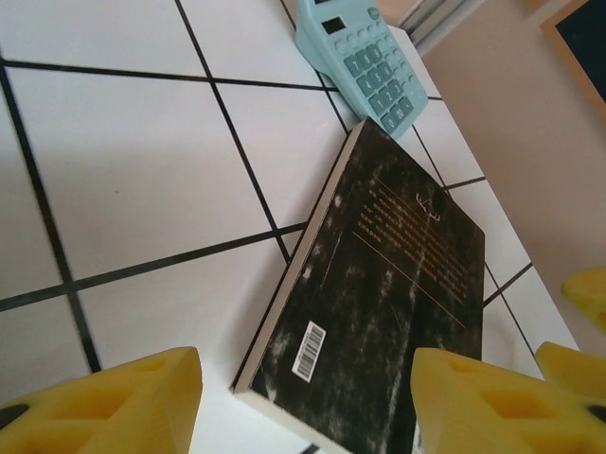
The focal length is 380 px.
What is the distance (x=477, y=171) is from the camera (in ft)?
1.286

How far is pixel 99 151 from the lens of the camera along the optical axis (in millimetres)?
164

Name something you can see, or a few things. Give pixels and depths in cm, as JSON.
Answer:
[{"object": "black book", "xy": [388, 303], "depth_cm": 20.8}, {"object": "light-blue calculator", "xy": [365, 57], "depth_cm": 29.7}]

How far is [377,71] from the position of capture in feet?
0.994

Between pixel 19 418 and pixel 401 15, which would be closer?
pixel 19 418

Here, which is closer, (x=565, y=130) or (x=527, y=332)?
(x=527, y=332)

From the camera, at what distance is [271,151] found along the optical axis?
22.5 cm

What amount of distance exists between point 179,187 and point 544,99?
1.389ft

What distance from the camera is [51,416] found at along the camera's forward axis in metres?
0.062

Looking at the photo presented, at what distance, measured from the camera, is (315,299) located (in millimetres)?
180

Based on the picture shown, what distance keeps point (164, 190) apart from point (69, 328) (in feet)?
0.232

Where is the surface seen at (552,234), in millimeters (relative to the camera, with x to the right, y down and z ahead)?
(288, 6, 425)

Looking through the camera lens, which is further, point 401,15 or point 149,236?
point 401,15

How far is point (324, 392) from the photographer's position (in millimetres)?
163

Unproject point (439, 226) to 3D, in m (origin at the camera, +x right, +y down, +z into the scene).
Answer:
(0.101, -0.002, 0.273)

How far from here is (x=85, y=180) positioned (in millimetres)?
155

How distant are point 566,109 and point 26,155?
1.579 ft

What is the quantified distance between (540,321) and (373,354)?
9.42 inches
